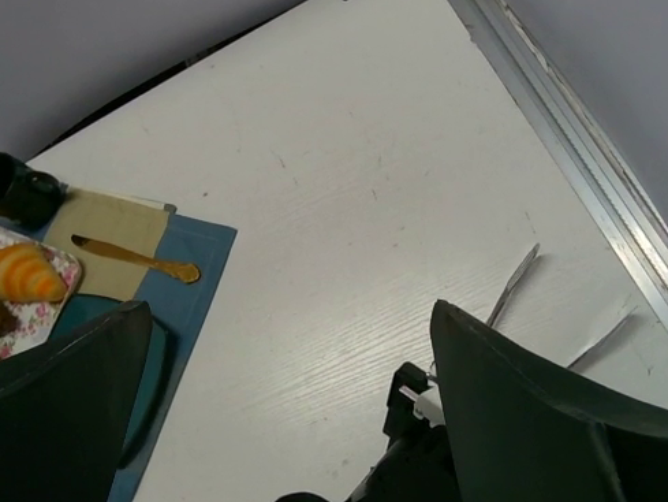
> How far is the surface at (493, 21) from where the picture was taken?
68.4 cm
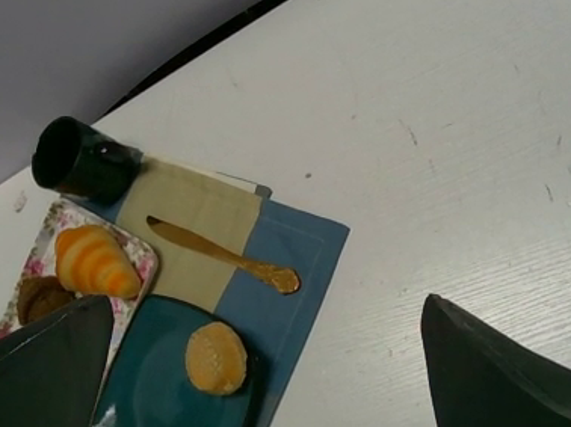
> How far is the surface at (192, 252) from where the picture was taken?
65.1 cm
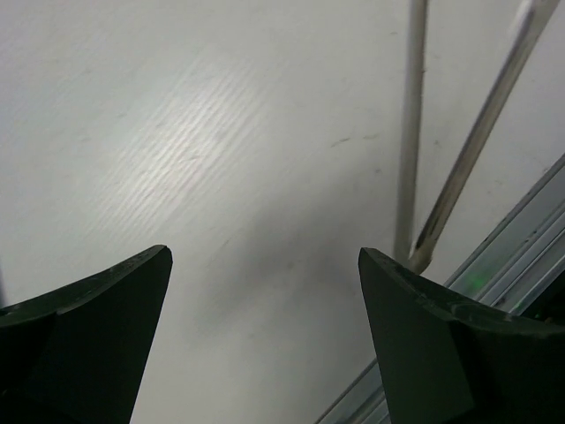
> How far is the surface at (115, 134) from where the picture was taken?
25.0 cm
